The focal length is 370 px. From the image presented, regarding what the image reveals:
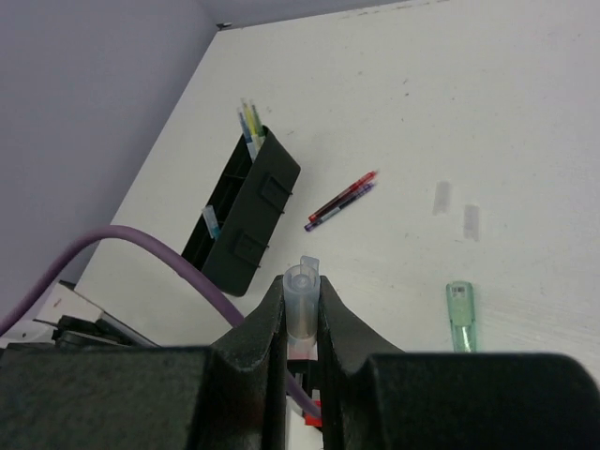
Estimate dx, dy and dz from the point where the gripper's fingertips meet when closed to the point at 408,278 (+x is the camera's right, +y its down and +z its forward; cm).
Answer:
(12.2, 4.0, 29.2)

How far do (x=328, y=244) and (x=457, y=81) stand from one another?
0.297 meters

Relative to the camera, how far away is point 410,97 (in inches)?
21.71

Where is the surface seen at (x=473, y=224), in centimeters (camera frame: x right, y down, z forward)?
(19.5, -0.7, 43.0)

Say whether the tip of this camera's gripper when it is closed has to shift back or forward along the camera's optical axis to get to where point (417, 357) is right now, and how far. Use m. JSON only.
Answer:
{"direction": "back", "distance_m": 0.116}

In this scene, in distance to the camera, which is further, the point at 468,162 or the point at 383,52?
the point at 383,52

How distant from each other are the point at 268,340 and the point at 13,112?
2.665ft

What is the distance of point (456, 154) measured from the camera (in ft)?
1.568

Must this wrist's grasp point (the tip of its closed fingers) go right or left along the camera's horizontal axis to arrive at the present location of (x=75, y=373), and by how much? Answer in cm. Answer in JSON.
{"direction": "left", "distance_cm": 1.9}

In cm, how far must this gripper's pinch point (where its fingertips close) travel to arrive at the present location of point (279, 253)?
40.0

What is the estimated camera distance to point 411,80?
1.851ft

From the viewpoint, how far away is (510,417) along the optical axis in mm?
30

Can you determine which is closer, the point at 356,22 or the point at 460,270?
the point at 460,270

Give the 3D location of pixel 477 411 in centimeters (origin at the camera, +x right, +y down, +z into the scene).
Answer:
(1.4, 1.5, 3.0)

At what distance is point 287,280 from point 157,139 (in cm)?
82.8

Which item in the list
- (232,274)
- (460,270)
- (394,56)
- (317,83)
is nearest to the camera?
(460,270)

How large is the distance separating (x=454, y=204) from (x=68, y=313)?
0.725 m

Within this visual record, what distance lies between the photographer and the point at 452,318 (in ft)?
1.280

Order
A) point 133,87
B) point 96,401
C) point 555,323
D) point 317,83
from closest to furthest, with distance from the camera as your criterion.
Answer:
point 96,401, point 555,323, point 317,83, point 133,87

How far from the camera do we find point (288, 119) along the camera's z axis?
26.01 inches

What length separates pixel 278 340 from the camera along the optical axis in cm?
8.3

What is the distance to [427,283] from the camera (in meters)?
0.428

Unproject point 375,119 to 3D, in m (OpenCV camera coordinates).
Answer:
(0.104, -0.171, 0.565)

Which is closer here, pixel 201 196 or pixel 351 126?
pixel 351 126

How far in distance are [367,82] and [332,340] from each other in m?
0.596

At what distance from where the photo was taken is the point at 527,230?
15.78 inches

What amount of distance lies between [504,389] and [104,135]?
0.913 metres
